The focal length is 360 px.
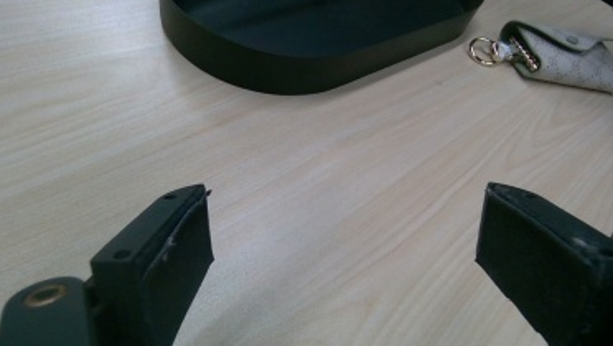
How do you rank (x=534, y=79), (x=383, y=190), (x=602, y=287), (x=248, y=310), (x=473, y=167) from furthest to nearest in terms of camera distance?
(x=534, y=79) → (x=473, y=167) → (x=383, y=190) → (x=248, y=310) → (x=602, y=287)

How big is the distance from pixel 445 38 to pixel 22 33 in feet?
0.969

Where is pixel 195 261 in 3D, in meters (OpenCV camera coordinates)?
(-0.028, 0.023, 0.091)

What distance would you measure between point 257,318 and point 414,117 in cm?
16.5

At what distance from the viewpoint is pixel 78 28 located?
216mm

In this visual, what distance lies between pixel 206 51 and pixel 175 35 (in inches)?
1.04

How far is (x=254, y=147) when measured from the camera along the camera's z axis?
19.6 centimetres

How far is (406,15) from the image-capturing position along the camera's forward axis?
317 mm

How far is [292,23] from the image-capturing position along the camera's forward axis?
269 millimetres

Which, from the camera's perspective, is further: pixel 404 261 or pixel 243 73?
pixel 243 73

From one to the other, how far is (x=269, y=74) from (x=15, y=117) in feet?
0.419

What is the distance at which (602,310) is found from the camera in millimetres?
61

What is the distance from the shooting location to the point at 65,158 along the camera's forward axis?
0.546 feet

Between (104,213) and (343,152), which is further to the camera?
(343,152)

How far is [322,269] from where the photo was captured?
16.4cm

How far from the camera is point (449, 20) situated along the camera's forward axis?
278 mm

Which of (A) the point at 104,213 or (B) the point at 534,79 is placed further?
(B) the point at 534,79

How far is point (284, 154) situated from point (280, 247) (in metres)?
0.055

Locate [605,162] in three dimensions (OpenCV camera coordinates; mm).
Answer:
(224, -8, 264)

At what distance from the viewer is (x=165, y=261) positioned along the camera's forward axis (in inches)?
2.93

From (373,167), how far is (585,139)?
0.194m

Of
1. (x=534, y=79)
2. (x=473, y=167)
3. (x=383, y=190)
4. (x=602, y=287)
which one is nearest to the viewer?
(x=602, y=287)

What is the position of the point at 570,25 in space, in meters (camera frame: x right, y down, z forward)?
(0.299, -0.167, 0.402)
